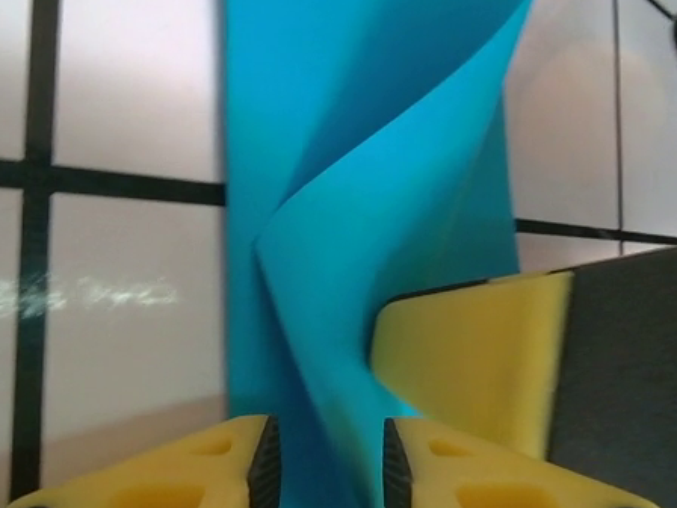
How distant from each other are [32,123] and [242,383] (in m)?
0.05

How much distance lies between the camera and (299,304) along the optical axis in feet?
0.36

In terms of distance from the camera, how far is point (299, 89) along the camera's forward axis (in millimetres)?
111

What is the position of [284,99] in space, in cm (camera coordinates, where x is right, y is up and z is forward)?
(-1.0, 2.8, 10.9)

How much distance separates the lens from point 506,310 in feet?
0.33

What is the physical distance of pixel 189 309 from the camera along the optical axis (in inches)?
3.77

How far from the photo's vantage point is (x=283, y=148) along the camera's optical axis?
0.356ft

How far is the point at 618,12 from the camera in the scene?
0.22 meters

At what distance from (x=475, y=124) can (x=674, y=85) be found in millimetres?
172

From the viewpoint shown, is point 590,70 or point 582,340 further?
point 590,70

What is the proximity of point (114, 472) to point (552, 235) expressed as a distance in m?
0.15

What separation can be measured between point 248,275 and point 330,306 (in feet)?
0.07

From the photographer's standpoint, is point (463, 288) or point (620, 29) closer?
point (463, 288)

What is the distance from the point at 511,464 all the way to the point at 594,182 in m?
0.15

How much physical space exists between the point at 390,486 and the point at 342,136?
6.5 centimetres

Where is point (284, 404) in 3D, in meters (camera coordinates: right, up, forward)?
(-0.010, -0.027, 0.108)

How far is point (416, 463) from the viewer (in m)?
0.08

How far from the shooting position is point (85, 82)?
0.08 meters

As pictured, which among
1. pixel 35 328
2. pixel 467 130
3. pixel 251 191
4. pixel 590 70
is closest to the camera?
pixel 35 328

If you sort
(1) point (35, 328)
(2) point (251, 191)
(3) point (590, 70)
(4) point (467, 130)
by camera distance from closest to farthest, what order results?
(1) point (35, 328) < (2) point (251, 191) < (4) point (467, 130) < (3) point (590, 70)

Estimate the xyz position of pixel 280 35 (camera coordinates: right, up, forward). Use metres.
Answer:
(-0.011, 0.040, 0.108)

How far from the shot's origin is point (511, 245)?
0.16m

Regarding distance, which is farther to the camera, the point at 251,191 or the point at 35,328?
the point at 251,191
